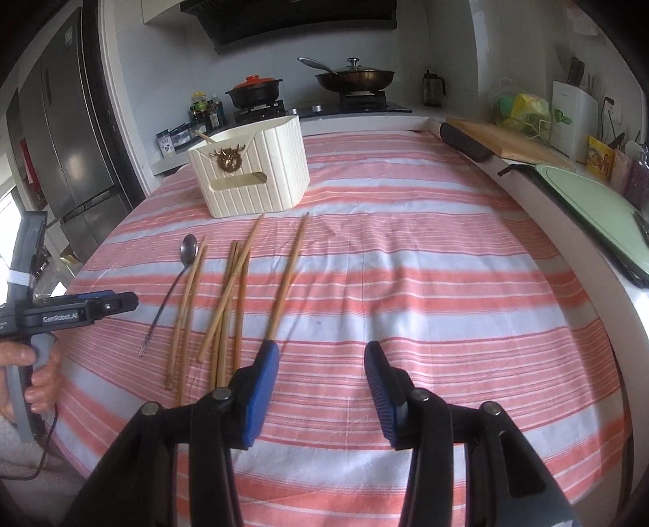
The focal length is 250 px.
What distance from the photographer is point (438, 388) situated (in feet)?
0.483

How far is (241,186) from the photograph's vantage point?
1.078 feet

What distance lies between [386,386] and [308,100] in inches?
53.18

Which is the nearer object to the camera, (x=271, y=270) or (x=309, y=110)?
(x=271, y=270)

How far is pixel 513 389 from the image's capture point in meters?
0.130

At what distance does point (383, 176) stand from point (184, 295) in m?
0.351

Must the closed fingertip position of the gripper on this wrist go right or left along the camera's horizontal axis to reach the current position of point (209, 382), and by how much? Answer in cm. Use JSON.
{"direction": "left", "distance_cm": 9.0}

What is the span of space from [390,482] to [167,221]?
20.12 inches

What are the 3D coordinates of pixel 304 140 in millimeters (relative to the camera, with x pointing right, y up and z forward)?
(-45, 407, 648)

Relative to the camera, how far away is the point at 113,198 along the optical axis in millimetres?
771

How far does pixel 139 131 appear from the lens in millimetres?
638

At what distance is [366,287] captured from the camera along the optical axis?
22.6 centimetres

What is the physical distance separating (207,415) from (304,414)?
0.102 meters

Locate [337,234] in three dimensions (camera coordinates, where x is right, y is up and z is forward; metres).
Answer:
(0.020, 0.053, 0.288)

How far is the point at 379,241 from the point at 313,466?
8.90 inches

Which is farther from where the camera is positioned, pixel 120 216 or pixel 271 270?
pixel 120 216

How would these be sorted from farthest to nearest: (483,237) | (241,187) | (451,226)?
(241,187) → (451,226) → (483,237)

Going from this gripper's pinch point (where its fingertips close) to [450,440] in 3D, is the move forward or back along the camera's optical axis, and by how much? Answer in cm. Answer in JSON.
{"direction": "back", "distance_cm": 7.7}

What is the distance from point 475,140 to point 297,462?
56.6 centimetres

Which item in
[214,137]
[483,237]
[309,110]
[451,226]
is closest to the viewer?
[483,237]

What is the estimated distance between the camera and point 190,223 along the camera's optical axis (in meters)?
0.381

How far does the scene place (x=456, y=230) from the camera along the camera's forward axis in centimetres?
26.7

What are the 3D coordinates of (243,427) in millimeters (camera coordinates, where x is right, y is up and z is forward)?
(-23, -45, 64)

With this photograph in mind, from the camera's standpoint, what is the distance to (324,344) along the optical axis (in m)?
0.190

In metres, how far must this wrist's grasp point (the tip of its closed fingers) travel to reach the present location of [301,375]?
0.057

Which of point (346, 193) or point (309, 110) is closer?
point (346, 193)

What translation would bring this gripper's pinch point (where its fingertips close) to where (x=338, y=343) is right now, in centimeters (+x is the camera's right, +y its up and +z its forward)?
(1.4, -1.3, 6.0)
